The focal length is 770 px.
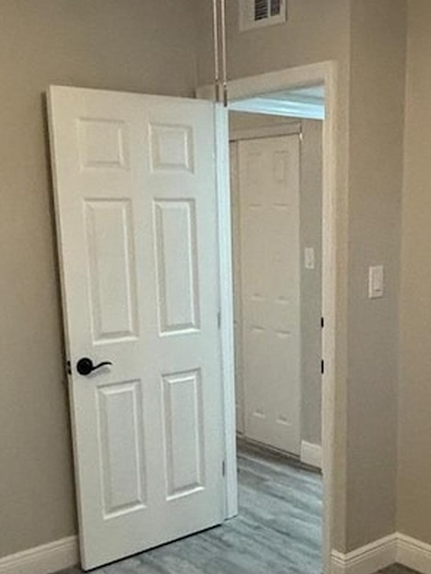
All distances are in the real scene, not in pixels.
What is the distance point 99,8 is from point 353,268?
1487 millimetres

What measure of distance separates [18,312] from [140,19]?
1350 mm

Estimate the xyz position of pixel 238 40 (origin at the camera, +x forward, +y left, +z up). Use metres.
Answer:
(3.41, -0.10, 1.03)

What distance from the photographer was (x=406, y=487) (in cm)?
324

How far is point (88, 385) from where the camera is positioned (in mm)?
3235

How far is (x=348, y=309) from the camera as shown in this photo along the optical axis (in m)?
3.03

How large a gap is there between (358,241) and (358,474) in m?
0.96

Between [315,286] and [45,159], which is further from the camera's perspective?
[315,286]

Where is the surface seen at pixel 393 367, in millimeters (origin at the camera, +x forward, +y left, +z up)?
(3225, -760, -345)

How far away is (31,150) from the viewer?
10.4 feet

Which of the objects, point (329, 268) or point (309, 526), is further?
point (309, 526)

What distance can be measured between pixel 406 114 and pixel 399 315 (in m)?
0.81

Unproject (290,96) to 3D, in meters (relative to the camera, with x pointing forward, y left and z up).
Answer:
(3.50, -0.34, 0.83)

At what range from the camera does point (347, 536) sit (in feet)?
10.2

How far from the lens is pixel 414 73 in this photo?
3099mm

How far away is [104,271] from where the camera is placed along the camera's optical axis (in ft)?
10.7

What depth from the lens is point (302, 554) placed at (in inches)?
133

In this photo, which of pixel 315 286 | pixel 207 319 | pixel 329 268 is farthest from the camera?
pixel 315 286

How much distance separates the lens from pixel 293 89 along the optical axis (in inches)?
125

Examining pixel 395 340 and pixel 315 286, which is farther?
pixel 315 286

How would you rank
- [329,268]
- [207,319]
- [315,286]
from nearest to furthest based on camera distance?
[329,268], [207,319], [315,286]

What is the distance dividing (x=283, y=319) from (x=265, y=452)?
0.87m

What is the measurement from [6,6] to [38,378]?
56.2 inches
